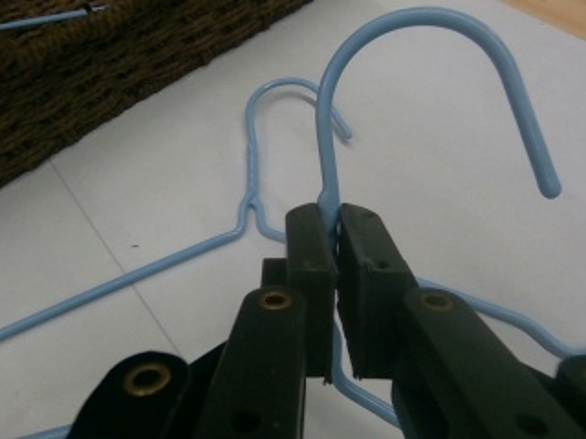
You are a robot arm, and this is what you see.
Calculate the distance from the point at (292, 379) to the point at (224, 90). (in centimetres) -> 22.9 centimetres.
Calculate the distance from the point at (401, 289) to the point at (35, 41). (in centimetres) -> 20.8 centimetres.
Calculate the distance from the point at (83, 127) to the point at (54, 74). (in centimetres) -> 3.4 centimetres.
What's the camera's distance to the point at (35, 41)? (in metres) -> 0.189 metres.
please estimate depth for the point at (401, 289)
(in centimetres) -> 7.6 centimetres.
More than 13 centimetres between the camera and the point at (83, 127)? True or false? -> True.
